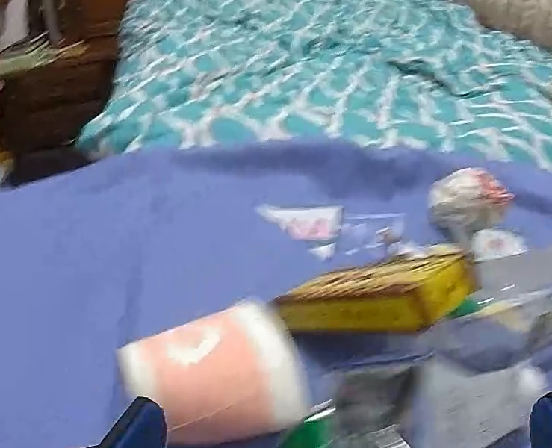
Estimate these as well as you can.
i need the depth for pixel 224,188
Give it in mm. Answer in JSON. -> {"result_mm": 469}
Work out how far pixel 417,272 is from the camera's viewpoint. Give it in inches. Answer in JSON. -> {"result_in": 9.3}
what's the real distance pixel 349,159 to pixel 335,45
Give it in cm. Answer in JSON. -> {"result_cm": 89.7}
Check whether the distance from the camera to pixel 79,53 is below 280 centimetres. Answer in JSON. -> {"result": true}
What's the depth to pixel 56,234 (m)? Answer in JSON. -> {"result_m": 0.394}
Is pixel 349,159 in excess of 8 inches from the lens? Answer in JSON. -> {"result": true}
